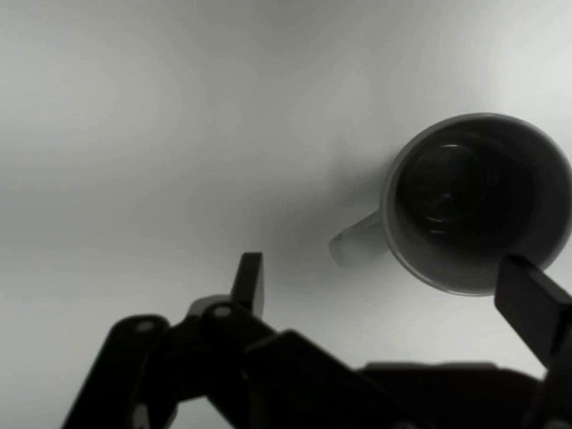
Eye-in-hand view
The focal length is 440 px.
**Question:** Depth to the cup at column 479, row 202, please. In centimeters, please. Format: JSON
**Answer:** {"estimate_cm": 30.8}

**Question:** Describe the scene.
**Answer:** A grey mug with a handle stands on a plain, pale surface, seen from above. The black fingers of a gripper reach in from the bottom of the view, one of them overlapping the mug's rim. Nothing else is on the surface.

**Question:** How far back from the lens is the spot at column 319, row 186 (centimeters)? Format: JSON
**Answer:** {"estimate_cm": 34.1}

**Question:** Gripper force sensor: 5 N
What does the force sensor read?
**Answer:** The gripper force sensor reads 5 N.

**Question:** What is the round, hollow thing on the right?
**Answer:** It is a mug, seen from above.

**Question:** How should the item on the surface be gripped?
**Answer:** Grip it gently by the handle or the wall and keep it upright in case there is something inside.

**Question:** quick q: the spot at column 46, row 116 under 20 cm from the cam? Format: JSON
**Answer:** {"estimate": false}

